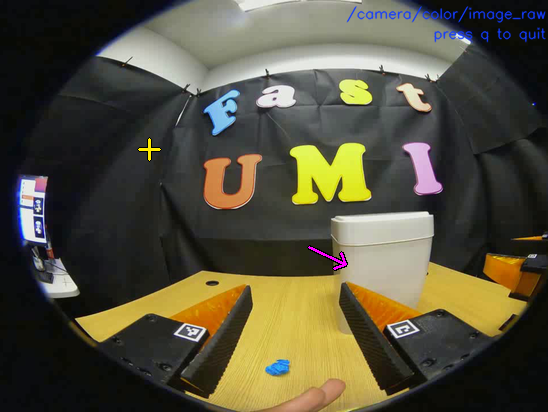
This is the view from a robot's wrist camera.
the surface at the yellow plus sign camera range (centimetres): 76.2
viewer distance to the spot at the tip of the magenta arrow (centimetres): 26.3
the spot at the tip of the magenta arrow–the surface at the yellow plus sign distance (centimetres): 103.2
